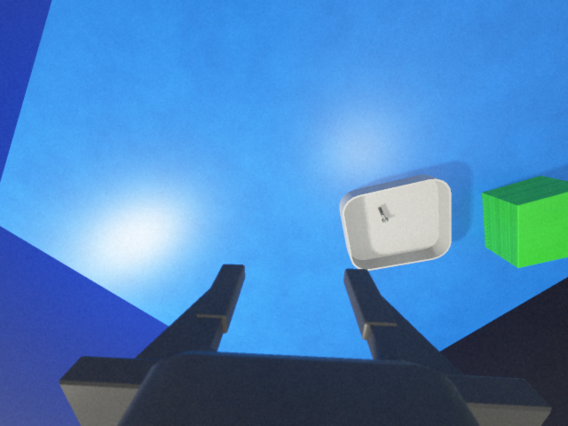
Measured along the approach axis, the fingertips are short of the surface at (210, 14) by 24.2 centimeters.
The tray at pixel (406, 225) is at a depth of 33.4 centimeters.
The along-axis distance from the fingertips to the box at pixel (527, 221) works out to 17.7 centimeters.
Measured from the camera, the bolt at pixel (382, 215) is 32.3 centimeters away.
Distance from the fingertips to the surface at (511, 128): 36.7 centimeters.
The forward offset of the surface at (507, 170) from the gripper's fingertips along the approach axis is 23.3 centimeters.
